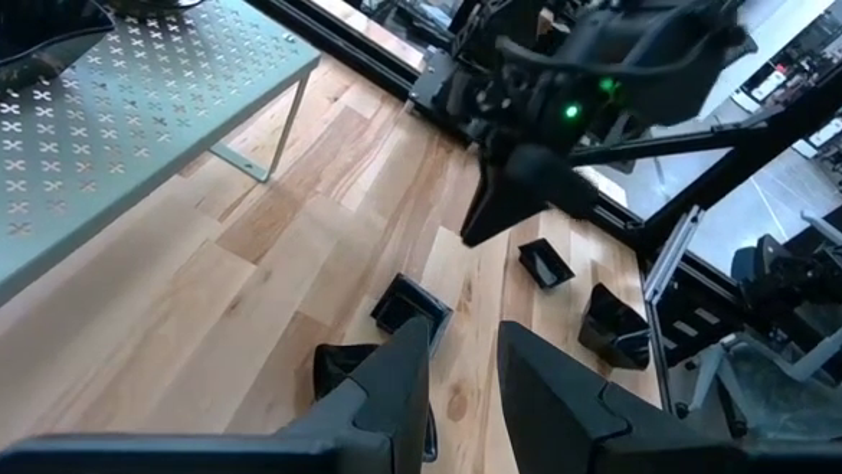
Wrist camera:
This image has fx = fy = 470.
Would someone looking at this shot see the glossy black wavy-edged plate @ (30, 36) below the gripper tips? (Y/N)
N.

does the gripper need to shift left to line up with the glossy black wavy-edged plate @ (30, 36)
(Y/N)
Y

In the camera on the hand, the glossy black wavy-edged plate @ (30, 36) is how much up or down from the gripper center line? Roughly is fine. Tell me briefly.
Should be 8 centimetres up.

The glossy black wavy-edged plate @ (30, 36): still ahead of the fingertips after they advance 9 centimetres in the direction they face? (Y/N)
Y

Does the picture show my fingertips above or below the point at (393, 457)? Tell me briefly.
The fingertips appear above the point at (393, 457) in the picture.

